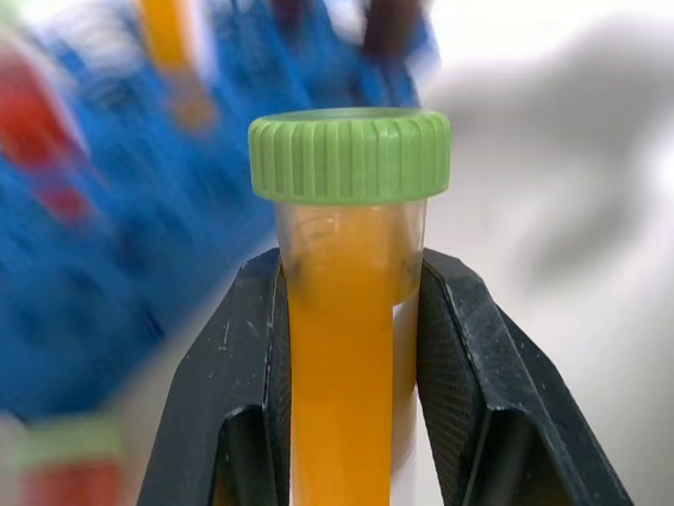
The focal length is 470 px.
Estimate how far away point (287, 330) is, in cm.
8.0
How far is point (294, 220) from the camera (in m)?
0.08
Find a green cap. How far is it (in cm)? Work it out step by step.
Location: (370, 155)
Endpoints: (250, 156), (449, 156)
Size in the image = 449 - 250 = 199 px
Actual size: about 3.1 cm
Depth = focal length * actual size / size in the image = 470 * 3.1 / 199 = 7.3 cm
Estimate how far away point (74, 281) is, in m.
0.17
